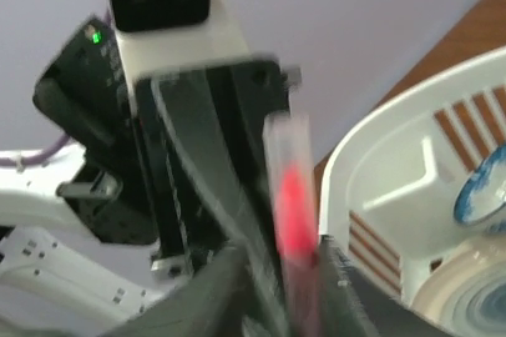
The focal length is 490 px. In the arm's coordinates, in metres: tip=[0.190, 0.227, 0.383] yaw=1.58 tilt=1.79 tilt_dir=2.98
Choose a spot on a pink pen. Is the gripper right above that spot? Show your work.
Pink pen: at (287, 135)
Spot straight below the gripper: (279, 246)
Error right in the image: about 0.024 m
Error up in the image: about 0.003 m
Image right, in the arm's axes = (cos(yaw), sin(yaw)) = (cos(1.58), sin(1.58)) = (-0.009, 1.000)
Image up, in the arm's axes = (-sin(yaw), cos(yaw)) = (-1.000, -0.009)
Move = error right * image right + error up * image up = 0.024 * (-0.009, 1.000) + 0.003 * (-1.000, -0.009) = (-0.003, 0.024) m
New position = tip + move = (0.190, 0.227) + (-0.003, 0.024) = (0.187, 0.251) m
Length of the move = sqrt((-0.003)^2 + 0.024^2) = 0.024 m
Lined up (within 0.02 m)? 0.024 >= 0.02, so no
